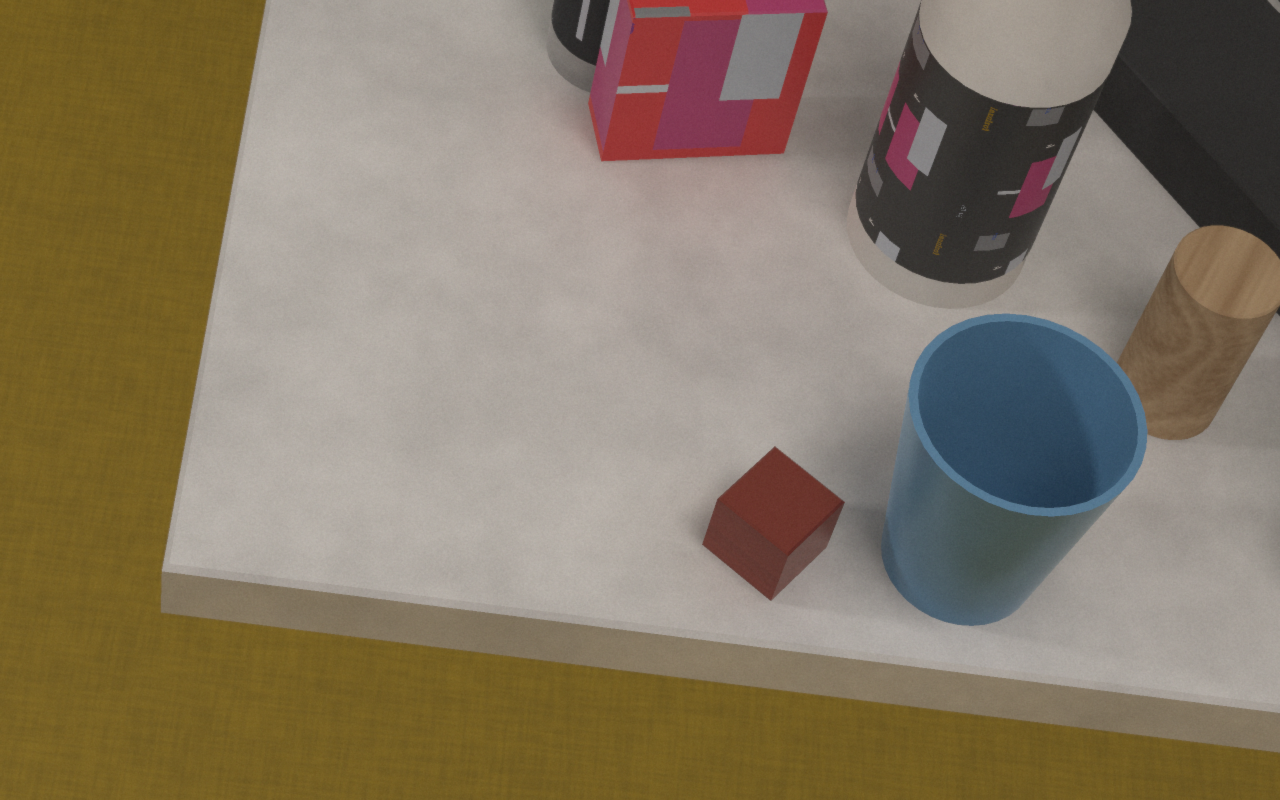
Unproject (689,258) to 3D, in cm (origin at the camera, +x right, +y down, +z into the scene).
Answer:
(1.8, -5.1, 96.4)

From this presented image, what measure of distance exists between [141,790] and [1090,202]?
2.508 feet

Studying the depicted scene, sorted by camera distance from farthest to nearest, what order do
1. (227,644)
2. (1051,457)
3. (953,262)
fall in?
(227,644)
(953,262)
(1051,457)

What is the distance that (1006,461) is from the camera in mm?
904

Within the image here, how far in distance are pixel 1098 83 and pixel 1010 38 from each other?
4.3 cm

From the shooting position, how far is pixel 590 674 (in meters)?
1.637

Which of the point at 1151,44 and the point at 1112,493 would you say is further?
the point at 1151,44

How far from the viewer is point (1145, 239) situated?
1003 mm

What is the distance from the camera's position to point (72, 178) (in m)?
1.790

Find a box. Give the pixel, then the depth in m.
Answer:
[701,76], 0.952 m

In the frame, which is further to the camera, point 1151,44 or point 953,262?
point 1151,44

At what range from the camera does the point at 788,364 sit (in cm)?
94.3

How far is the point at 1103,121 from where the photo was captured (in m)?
1.034

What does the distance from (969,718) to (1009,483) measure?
2.542ft

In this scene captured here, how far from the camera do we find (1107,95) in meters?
1.025

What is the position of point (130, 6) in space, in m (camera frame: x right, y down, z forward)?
(-0.356, -0.275, 1.883)

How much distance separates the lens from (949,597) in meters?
0.877

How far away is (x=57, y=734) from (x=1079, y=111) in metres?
0.872

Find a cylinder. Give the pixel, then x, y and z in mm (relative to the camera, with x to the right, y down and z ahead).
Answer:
(1201, 328), at (187, -24, 899)
